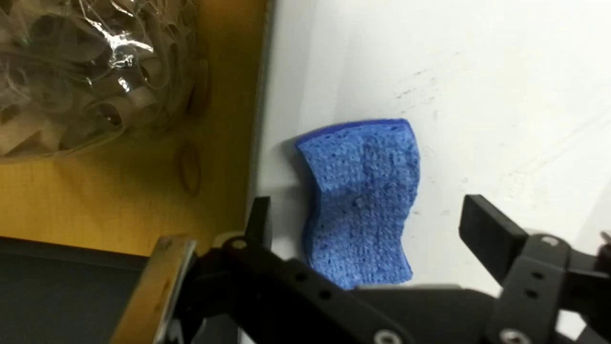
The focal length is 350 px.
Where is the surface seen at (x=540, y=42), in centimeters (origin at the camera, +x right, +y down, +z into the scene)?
(12.8, -7.0, 19.1)

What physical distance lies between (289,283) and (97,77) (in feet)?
0.60

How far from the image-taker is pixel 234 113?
0.36 metres

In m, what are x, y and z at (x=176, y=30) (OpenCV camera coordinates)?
(-0.090, -0.099, 0.246)

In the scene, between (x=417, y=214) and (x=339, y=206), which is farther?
(x=417, y=214)

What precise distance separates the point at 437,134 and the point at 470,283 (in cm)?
12.6

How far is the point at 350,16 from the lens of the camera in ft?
0.59

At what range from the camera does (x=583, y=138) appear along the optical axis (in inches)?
8.44

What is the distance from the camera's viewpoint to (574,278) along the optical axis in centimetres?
10.2

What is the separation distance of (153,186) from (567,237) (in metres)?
0.38

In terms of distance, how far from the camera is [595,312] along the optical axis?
0.340ft

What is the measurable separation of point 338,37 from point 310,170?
78mm

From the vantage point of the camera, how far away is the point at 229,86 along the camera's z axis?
0.35 meters

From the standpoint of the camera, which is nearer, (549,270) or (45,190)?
(549,270)

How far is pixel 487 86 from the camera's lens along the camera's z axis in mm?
200

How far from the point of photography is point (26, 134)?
0.652 feet

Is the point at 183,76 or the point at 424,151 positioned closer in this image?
the point at 424,151

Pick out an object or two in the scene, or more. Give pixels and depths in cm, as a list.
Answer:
- sponge [363,206]: 20.8 cm
